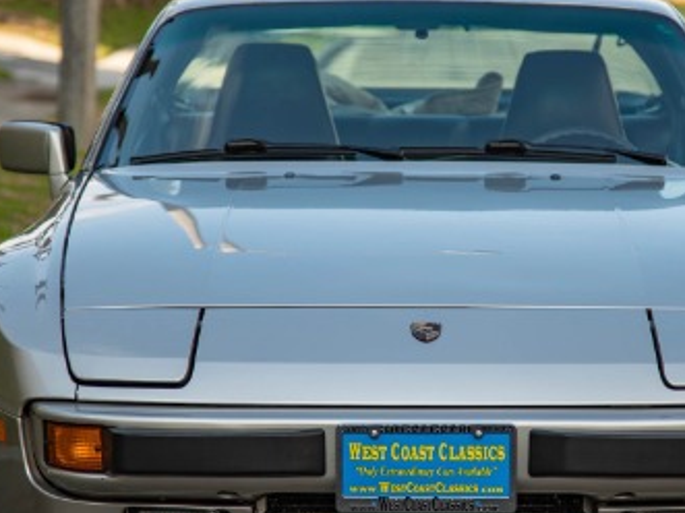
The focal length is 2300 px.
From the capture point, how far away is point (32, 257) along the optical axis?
16.3ft

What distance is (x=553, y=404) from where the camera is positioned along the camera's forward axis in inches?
172

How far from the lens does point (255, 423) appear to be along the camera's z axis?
4370mm

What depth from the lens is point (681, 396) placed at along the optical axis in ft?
14.4

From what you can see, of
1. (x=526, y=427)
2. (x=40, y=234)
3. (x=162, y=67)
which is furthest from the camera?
(x=162, y=67)

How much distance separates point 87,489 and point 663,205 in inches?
62.7

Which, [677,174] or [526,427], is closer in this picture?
[526,427]

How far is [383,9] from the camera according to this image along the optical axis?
6.37 m

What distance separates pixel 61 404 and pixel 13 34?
3311 centimetres

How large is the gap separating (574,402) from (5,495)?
3.80 feet

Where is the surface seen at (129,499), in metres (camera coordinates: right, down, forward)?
(-0.41, 0.47, 4.48)

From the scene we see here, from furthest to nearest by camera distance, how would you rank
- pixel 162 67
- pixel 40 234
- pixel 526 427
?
1. pixel 162 67
2. pixel 40 234
3. pixel 526 427

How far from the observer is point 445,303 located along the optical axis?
4.62 m

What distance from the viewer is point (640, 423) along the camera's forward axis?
4.36 m

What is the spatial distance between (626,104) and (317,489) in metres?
2.30

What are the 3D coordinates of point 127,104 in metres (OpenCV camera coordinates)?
(-0.57, -0.40, 6.13)

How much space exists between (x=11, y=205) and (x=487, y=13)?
667 cm

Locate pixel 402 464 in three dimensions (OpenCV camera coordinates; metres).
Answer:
(0.11, 0.40, 4.36)

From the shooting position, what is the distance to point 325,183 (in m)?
5.57

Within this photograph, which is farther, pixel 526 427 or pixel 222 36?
pixel 222 36

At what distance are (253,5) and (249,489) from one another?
230 centimetres

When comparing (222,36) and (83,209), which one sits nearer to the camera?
(83,209)

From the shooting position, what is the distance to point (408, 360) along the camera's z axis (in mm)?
4440
